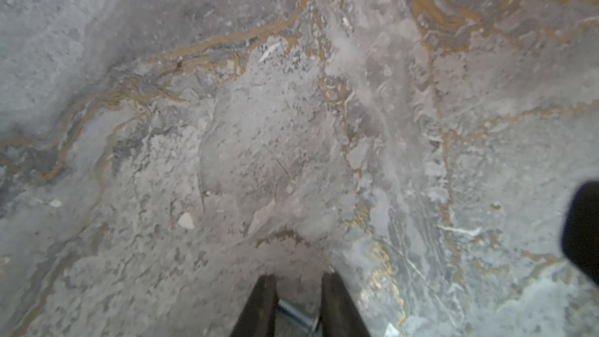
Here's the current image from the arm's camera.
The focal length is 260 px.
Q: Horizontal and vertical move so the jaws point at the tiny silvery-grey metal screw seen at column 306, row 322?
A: right 3 mm, then down 10 mm
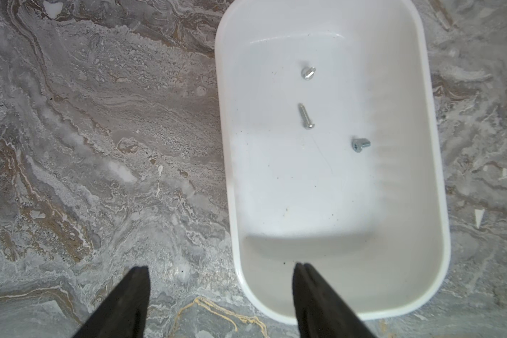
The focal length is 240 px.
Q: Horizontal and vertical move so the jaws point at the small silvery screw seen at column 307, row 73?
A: right 86 mm, then up 31 mm
